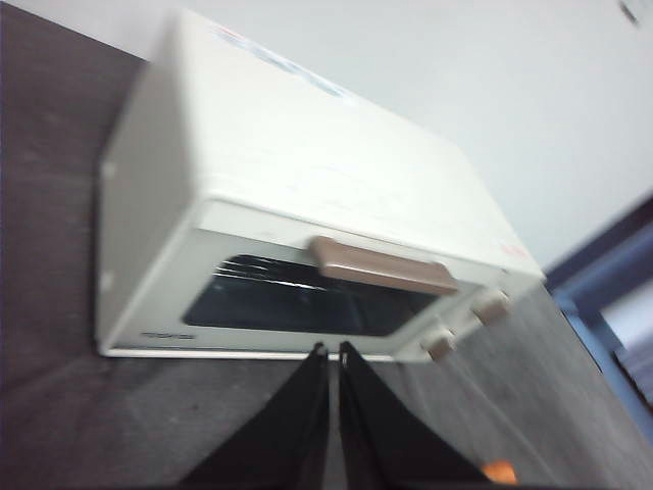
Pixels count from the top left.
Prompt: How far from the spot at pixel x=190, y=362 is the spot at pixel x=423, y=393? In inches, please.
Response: About 11.6 inches.

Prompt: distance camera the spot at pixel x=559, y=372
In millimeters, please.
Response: It's about 822 millimeters away.

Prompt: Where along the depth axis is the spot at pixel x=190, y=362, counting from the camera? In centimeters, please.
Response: Estimated at 40.6 centimeters.

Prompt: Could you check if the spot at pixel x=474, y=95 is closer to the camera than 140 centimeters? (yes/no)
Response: yes

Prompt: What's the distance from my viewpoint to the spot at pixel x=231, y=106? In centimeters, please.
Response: 30.5 centimeters or so.

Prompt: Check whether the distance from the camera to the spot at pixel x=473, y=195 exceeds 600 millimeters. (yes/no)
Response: no

